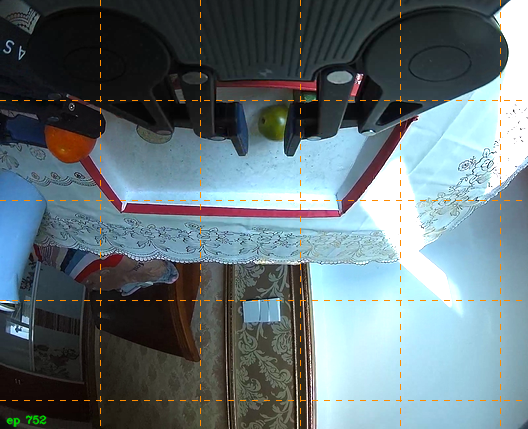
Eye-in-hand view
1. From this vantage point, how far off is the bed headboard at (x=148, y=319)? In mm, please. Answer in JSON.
{"value_mm": 1254}
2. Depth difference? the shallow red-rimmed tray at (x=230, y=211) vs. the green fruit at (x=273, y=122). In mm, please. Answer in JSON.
{"value_mm": 127}
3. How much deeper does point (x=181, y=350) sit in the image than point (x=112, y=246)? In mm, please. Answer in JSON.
{"value_mm": 542}
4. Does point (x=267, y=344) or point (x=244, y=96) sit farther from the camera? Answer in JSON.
{"value": "point (x=267, y=344)"}
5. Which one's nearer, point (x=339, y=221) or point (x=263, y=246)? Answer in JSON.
{"value": "point (x=339, y=221)"}
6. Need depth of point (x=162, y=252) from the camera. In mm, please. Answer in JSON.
{"value_mm": 549}
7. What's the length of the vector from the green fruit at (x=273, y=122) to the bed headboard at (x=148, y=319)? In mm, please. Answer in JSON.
{"value_mm": 1473}
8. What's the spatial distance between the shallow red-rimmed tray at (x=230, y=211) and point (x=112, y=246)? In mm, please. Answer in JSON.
{"value_mm": 398}
